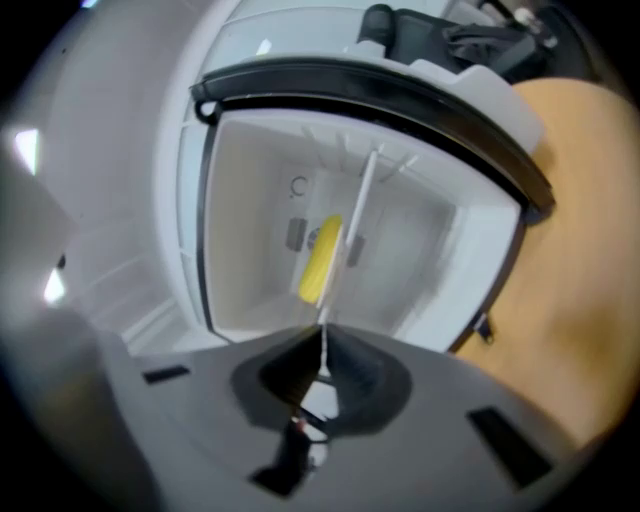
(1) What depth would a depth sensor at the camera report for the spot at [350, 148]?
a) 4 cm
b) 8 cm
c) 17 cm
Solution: c) 17 cm
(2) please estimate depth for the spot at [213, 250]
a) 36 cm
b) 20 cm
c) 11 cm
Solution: b) 20 cm
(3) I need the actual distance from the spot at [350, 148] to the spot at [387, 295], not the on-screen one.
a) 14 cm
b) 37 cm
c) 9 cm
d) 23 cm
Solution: b) 37 cm
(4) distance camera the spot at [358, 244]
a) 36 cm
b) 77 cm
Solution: a) 36 cm
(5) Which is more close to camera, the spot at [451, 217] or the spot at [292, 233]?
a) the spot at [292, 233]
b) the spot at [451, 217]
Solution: b) the spot at [451, 217]
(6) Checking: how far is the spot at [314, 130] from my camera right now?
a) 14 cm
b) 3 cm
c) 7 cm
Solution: a) 14 cm
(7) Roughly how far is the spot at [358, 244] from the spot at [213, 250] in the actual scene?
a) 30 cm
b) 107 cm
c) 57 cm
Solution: a) 30 cm
